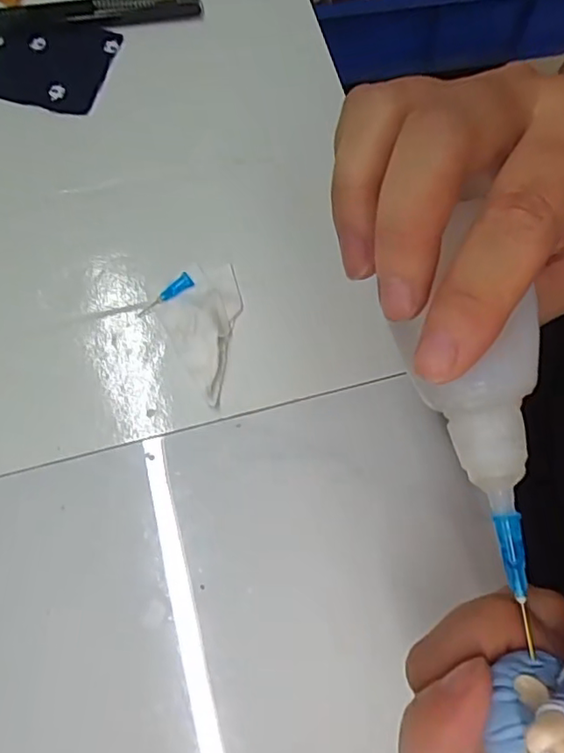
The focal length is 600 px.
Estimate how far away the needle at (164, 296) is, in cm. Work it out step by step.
Edge pixels: (139, 316), (187, 272)
Real span: about 3.1 cm
Span in the image = sqrt((187 - 139)^2 + (316 - 272)^2) = 65 px
Depth = focal length * real span / span in the image = 600 * 3.1 / 65 = 28.6 cm
